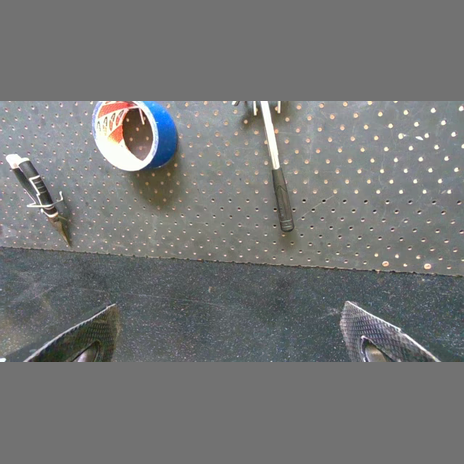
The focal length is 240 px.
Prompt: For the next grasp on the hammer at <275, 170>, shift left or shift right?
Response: right

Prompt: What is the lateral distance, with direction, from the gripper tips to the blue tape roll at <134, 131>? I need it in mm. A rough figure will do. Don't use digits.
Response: one hundred forty-one millimetres left

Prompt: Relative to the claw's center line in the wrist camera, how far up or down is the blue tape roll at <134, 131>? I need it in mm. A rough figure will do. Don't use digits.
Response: forty-three millimetres up

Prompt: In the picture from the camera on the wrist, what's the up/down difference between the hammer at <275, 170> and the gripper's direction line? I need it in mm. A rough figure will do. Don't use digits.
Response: four millimetres up

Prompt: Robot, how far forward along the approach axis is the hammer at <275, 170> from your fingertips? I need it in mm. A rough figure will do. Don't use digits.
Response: two hundred twenty-four millimetres

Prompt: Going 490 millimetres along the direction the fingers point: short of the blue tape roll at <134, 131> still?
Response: nope

